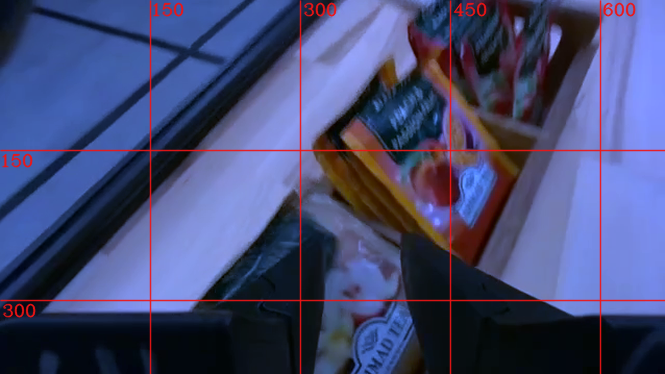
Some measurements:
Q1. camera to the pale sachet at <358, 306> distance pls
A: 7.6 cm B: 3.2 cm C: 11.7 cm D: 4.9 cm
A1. C

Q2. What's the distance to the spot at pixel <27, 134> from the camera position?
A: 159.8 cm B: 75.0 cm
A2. A

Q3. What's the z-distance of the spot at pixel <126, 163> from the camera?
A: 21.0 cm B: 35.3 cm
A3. A

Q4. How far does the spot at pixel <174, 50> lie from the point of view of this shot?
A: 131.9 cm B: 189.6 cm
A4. B

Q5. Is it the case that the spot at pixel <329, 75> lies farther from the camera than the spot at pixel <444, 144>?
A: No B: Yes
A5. B

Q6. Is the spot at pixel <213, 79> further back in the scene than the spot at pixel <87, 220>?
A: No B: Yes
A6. B

